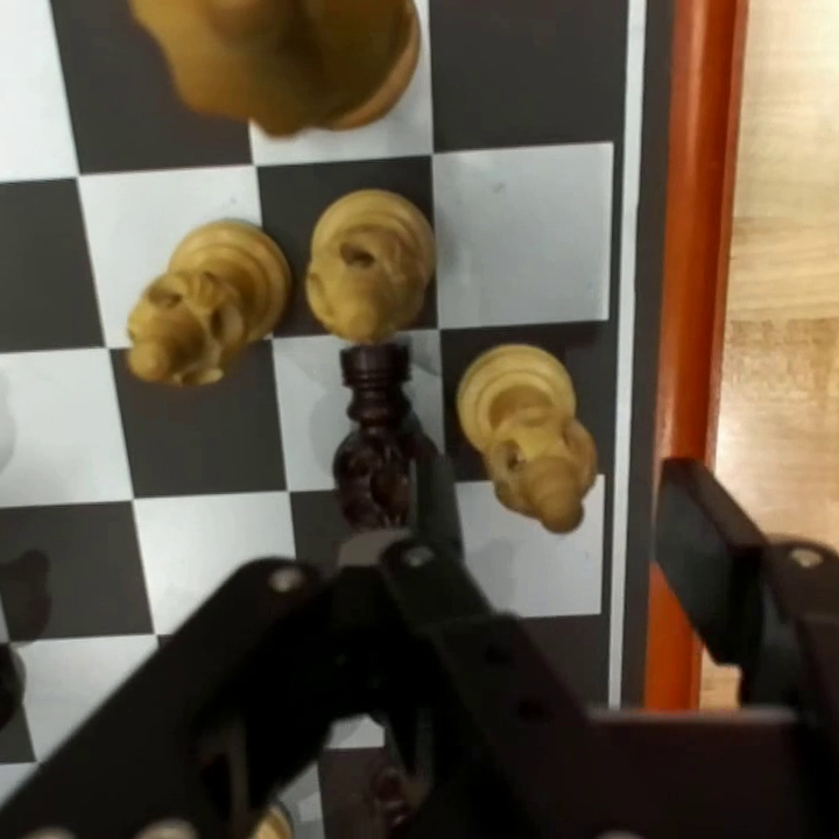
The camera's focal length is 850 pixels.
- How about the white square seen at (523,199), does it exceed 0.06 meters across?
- No.
